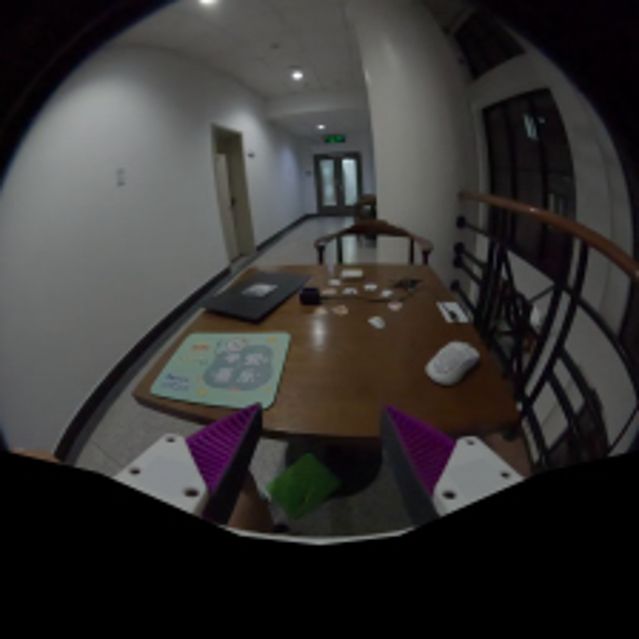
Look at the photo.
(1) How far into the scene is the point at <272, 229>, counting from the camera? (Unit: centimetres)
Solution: 475.9 cm.
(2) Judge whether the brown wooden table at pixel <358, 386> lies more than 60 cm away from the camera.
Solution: No.
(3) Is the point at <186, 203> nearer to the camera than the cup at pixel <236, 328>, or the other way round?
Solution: No cup in view.
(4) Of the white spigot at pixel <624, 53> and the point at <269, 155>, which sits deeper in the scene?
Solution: Not in frame.
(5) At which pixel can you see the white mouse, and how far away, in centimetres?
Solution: <452, 360>, 37.5 cm
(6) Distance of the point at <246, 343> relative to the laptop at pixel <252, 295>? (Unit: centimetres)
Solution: 23.3 cm.
